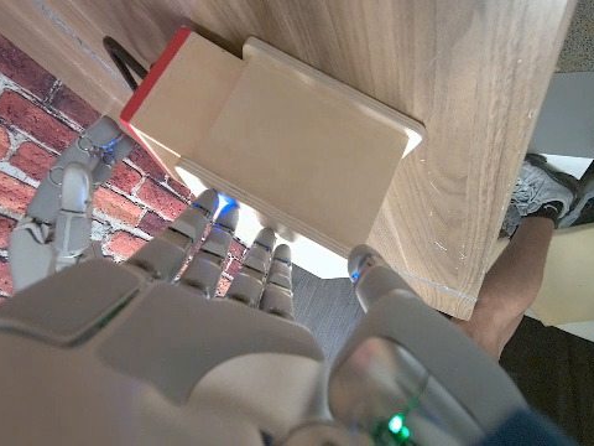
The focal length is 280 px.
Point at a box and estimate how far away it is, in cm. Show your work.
Location: (288, 130)
Opposite edges: (154, 67), (384, 200)
Apparent span = sqrt((384 - 154)^2 + (200 - 67)^2) = 266 px
True span: about 19.6 cm
Distance = focal length * true span / apparent span = 280 * 19.6 / 266 = 20.6 cm
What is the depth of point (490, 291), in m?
0.93
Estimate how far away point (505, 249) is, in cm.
103.6
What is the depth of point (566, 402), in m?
1.63
